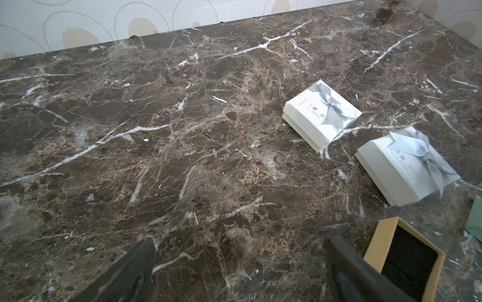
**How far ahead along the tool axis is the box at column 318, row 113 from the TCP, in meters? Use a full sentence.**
The box at column 318, row 113 lies ahead of the gripper tips, along the gripper axis, by 0.151 meters.

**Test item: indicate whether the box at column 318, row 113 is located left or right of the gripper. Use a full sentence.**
The lateral correction needed for the box at column 318, row 113 is to the right.

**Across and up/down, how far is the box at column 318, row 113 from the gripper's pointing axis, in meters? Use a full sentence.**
The alignment correction needed for the box at column 318, row 113 in the tool frame is 0.103 meters right and 0.028 meters up.

